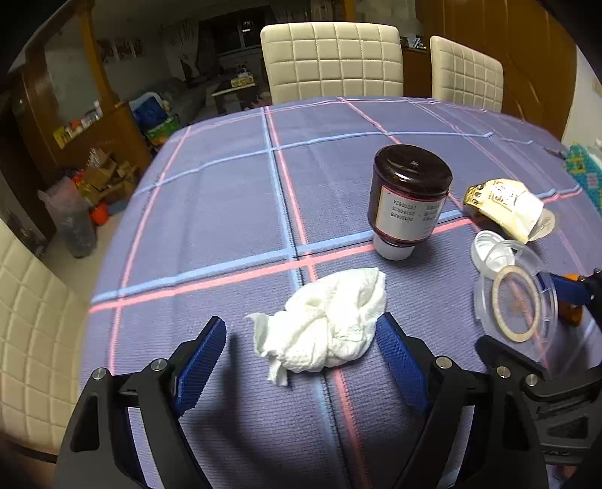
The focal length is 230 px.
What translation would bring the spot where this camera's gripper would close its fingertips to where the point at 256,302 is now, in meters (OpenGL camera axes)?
(-0.027, 0.006, -0.009)

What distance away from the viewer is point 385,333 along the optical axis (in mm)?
102

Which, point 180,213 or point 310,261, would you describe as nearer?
point 310,261

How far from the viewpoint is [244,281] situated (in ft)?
0.492

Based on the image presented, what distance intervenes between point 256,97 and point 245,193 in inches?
127.37

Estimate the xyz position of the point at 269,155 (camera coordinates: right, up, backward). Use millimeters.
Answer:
(-36, 115, -248)

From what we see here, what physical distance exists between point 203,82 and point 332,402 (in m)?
5.848

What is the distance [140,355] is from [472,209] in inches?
11.51

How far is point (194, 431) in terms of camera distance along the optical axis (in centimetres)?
9.2

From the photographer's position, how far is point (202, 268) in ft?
0.526

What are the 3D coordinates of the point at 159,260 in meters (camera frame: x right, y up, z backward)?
(-0.120, -0.004, -0.170)

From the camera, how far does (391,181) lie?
99 millimetres

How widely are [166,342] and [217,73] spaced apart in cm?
611.4

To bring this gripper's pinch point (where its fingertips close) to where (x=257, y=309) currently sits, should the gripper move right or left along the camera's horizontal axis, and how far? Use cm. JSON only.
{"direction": "left", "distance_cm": 2.7}

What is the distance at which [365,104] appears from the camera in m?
0.349

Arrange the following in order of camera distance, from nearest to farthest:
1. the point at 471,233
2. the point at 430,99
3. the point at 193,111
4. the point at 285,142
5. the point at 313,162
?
the point at 471,233, the point at 313,162, the point at 285,142, the point at 430,99, the point at 193,111

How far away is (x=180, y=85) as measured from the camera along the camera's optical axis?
3.491 metres

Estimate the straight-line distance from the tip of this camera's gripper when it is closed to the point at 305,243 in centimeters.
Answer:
5.5

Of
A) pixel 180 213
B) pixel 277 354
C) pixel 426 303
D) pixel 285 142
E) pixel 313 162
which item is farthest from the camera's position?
pixel 285 142

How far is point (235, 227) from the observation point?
18.2 centimetres

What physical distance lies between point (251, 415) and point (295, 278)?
0.290 ft

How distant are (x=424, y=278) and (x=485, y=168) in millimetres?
216

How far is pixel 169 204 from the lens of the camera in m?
0.216

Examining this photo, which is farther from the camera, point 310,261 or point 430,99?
point 430,99

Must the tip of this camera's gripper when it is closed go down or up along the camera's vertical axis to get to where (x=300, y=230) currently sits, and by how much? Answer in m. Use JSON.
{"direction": "up", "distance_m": 0.053}

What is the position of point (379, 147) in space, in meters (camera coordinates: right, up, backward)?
(0.093, 0.128, -0.241)

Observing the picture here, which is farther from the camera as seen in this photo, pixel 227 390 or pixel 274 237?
pixel 274 237
